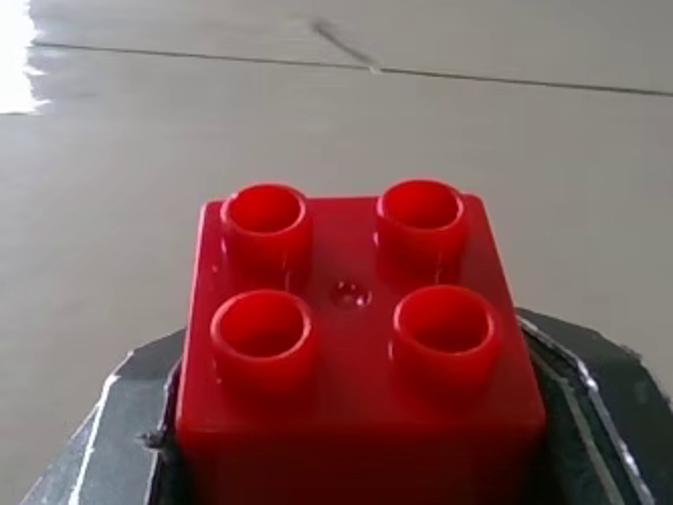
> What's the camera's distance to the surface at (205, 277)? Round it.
From the viewpoint of this photo, the surface at (205, 277) is 3 in away.
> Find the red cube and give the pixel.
(346, 402)
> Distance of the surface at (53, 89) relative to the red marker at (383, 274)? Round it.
There isn't a red marker in this view.
